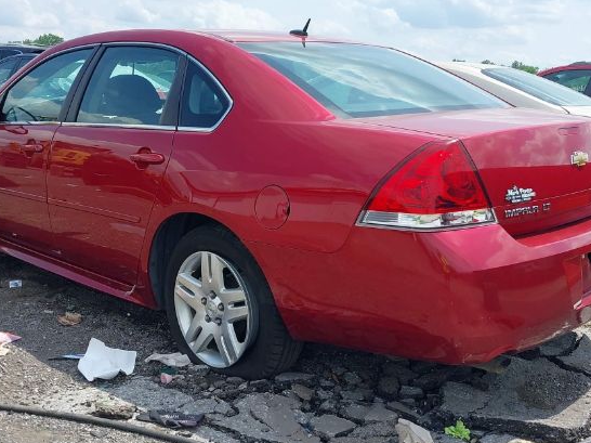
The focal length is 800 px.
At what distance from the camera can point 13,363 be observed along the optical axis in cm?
386

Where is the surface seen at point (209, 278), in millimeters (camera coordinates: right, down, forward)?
(-393, 261, 3651)

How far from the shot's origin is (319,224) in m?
3.09

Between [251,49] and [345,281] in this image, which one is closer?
[345,281]

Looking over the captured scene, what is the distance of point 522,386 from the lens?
3.65 m

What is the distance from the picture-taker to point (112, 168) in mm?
4003

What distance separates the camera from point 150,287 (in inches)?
156

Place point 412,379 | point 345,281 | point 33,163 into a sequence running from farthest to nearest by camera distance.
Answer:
1. point 33,163
2. point 412,379
3. point 345,281

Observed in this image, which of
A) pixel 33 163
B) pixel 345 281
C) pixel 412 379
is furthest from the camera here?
pixel 33 163

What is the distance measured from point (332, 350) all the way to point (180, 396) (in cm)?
85

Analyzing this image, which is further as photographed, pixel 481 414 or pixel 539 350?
pixel 539 350

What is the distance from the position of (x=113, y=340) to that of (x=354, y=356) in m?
1.28

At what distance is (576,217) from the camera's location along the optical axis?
334 cm

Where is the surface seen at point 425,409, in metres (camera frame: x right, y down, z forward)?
(0.56, 0.81, 3.48)

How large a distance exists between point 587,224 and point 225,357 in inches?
66.4

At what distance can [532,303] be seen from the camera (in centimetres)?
303

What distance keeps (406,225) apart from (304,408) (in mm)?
1021

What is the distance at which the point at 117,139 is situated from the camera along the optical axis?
4023 millimetres

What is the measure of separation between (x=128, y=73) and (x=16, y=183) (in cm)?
109

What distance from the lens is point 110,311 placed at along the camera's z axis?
4678 millimetres

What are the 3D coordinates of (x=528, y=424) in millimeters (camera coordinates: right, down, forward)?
(953, 826, 3292)

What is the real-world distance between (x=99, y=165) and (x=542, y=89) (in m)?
4.90

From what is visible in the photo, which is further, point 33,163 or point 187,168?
point 33,163
